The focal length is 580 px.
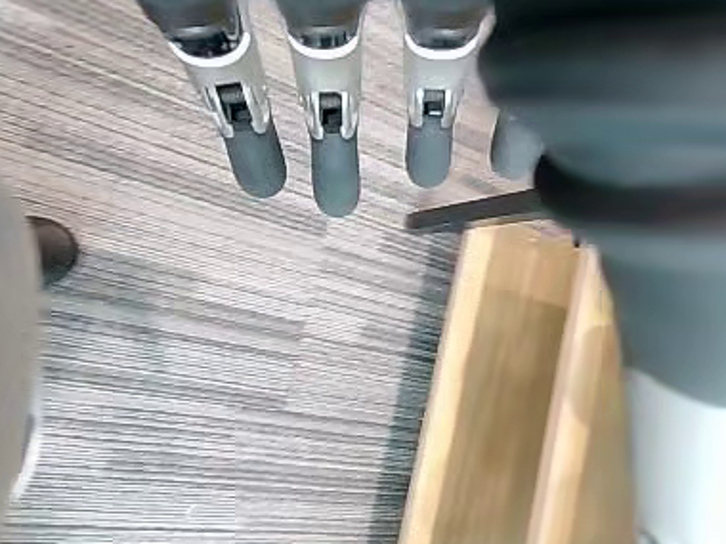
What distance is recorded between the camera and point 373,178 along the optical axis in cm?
70.3

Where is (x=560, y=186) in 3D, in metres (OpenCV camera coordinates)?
(0.023, -0.010, 0.068)

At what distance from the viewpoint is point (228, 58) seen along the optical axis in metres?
0.125

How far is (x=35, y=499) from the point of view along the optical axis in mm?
539

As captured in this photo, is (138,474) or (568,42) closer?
(568,42)

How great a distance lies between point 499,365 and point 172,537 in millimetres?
384

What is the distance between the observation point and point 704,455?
7.0 cm

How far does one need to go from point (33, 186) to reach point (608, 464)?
0.555m

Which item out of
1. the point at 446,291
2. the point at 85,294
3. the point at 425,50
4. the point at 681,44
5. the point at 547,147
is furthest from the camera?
the point at 446,291

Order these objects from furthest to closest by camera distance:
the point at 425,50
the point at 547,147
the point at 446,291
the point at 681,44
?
1. the point at 446,291
2. the point at 425,50
3. the point at 547,147
4. the point at 681,44

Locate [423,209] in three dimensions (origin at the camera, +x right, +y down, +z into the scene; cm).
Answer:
(7.8, -8.0, 73.7)

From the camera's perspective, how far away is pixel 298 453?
0.658 metres

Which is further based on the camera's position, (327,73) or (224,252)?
(224,252)

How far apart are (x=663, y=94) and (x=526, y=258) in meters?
0.621

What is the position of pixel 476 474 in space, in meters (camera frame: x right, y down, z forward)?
(0.123, 0.218, 0.620)

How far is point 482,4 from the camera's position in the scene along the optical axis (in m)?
0.100

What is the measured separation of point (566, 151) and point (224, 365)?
592mm

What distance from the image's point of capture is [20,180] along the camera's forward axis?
0.533 meters

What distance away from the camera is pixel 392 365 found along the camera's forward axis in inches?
28.14

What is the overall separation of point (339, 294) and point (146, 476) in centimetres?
27.6

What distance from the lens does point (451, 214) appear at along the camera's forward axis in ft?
2.113

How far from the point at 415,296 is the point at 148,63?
0.395 metres
